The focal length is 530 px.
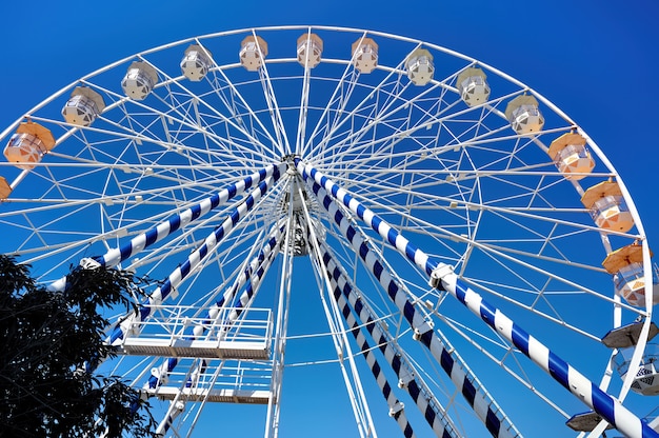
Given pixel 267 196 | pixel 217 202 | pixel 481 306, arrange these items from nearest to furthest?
pixel 481 306, pixel 217 202, pixel 267 196

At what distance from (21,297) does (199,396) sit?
723 cm

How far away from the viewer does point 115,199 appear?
12.3 meters

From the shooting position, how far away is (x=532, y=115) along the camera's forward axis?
13250 mm

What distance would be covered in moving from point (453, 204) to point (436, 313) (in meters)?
4.44

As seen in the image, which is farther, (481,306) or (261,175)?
(261,175)

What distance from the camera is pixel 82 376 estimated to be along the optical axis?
5418mm

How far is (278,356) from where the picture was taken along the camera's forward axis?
35.5 feet

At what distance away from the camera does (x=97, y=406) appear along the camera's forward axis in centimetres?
533

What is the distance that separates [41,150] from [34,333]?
886cm

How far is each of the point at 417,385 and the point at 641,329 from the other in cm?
446

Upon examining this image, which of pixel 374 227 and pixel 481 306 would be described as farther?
pixel 374 227

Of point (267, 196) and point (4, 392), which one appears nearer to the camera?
point (4, 392)

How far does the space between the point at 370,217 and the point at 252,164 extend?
16.4ft

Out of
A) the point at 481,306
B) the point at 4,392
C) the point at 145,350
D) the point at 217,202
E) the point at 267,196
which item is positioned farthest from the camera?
the point at 267,196

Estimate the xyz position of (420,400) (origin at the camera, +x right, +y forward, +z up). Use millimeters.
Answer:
(1748, 10125, -3487)

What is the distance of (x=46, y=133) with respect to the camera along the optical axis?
12.7 metres

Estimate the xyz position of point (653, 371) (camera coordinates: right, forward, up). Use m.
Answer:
(6.15, 10.02, -2.89)

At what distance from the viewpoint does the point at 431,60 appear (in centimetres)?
1462

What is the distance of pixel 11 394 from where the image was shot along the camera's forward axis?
15.0 ft

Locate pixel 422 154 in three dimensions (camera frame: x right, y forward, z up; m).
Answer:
(2.44, 13.80, 1.69)

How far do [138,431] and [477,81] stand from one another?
11.6 meters

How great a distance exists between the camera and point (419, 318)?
365 inches
